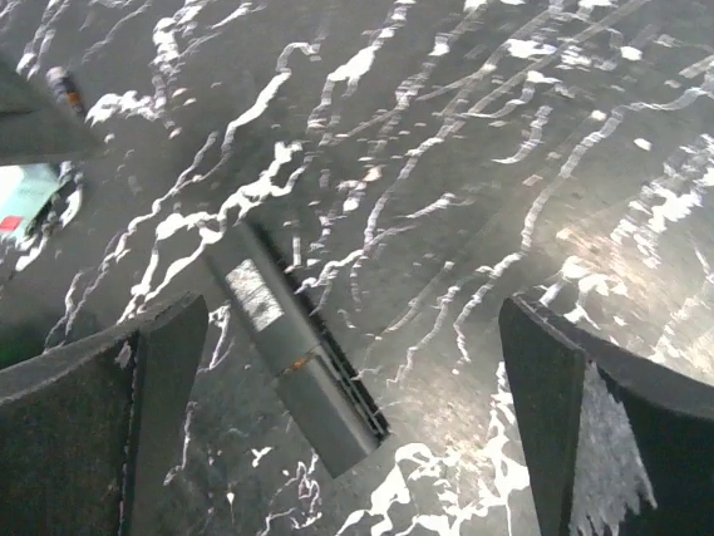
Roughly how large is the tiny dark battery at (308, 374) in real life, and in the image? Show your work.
True size ≈ 15.3 cm
Endpoints: (220, 242), (363, 457)
Size in the image = √((363 - 220)² + (457 - 242)²) = 258 px
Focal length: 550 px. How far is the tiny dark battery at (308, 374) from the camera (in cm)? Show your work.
Distance = focal length · true size / size in the image = 550 · 15.3 / 258 = 32.6 cm
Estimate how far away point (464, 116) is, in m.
0.308
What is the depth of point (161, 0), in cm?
37.9
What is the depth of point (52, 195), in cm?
39.8
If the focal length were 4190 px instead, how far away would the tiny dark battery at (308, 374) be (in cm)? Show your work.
Distance = focal length · true size / size in the image = 4190 · 15.3 / 258 = 248.5 cm
